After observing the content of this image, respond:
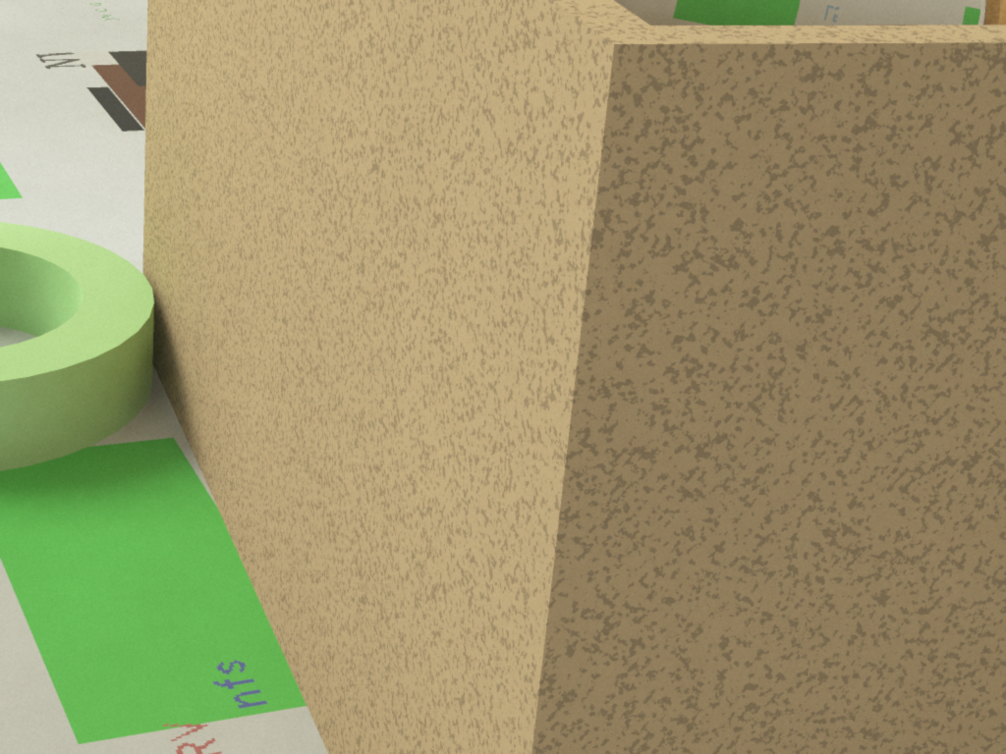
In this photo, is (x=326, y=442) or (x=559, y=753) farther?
(x=326, y=442)

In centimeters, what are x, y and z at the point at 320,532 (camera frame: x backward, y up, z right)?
(-38.8, -3.0, -3.5)

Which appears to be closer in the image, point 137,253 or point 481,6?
point 481,6

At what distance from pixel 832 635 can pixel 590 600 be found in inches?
1.61

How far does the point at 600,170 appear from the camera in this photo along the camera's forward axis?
0.813 ft

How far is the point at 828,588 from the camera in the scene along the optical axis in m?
0.289

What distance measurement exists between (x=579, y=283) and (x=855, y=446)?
51mm

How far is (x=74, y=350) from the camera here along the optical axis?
49.7 cm

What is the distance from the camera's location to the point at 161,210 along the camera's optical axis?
52.5cm

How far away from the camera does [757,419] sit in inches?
10.72

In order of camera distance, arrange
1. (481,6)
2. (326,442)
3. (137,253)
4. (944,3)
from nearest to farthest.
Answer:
(481,6) < (326,442) < (944,3) < (137,253)

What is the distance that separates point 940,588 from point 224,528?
8.56 inches

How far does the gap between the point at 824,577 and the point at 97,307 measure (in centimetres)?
28.2

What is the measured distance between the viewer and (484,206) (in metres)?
0.288

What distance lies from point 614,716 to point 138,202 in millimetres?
417

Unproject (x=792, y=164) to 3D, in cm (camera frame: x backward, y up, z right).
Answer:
(-25.7, 2.7, 3.7)

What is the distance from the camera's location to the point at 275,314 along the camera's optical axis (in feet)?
1.353

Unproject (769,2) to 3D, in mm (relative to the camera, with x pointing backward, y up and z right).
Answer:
(-390, 73, 52)

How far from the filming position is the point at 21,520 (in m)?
0.465

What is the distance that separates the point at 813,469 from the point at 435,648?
7.6 centimetres

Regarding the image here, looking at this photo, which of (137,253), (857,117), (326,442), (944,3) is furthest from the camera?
(137,253)

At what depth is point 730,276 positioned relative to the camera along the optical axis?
26.1 centimetres

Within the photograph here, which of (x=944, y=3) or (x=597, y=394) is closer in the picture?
(x=597, y=394)
